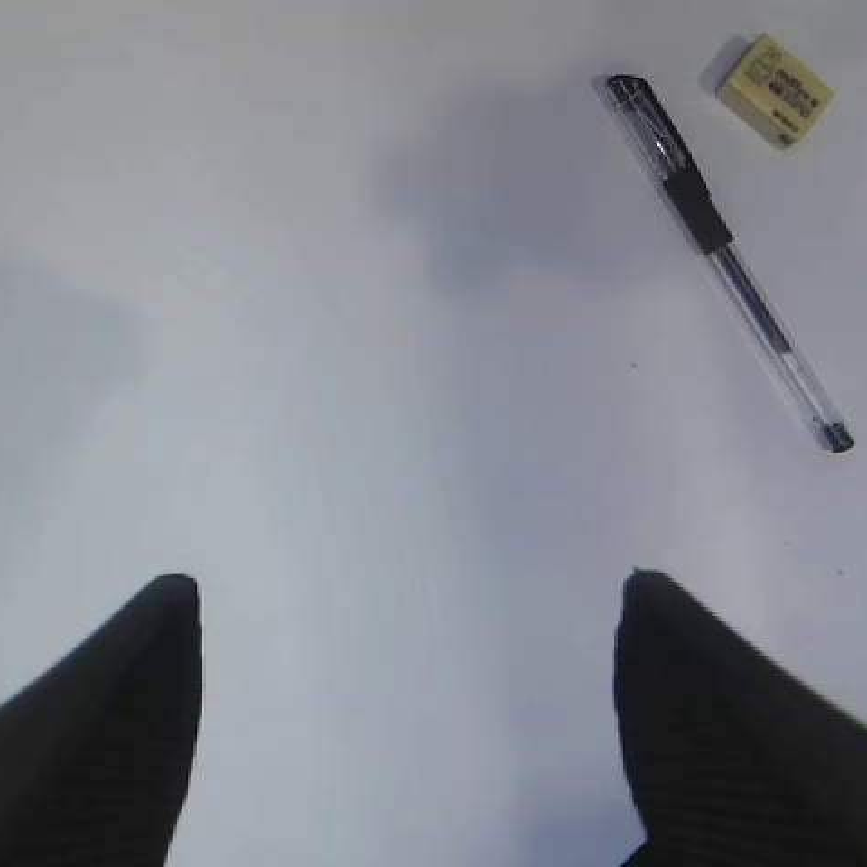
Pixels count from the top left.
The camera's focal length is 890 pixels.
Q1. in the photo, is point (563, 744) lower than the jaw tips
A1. yes

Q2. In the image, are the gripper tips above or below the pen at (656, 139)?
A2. below

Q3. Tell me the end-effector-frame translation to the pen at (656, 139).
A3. right: 8.5 centimeters, up: 4.8 centimeters and forward: 21.4 centimeters

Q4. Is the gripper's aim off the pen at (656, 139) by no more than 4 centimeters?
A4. no

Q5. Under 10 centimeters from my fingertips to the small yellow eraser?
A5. no

